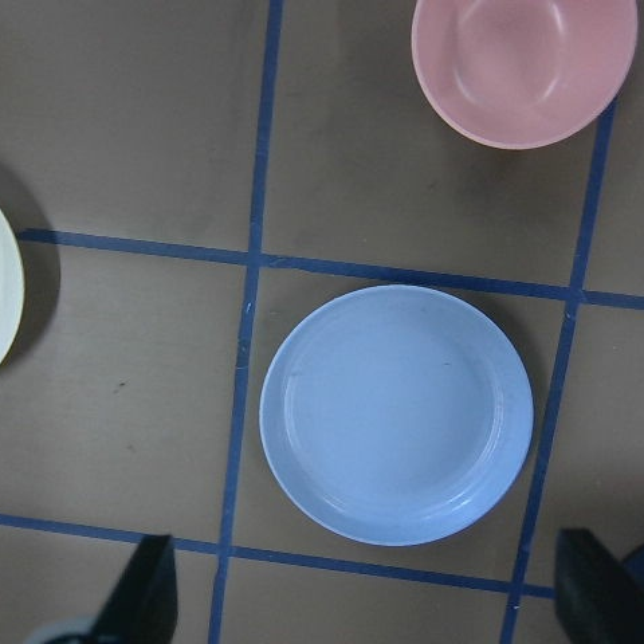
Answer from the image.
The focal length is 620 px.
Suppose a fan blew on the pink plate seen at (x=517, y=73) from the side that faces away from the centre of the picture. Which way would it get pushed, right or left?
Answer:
Left.
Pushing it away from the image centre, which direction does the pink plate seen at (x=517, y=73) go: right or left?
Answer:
Right.
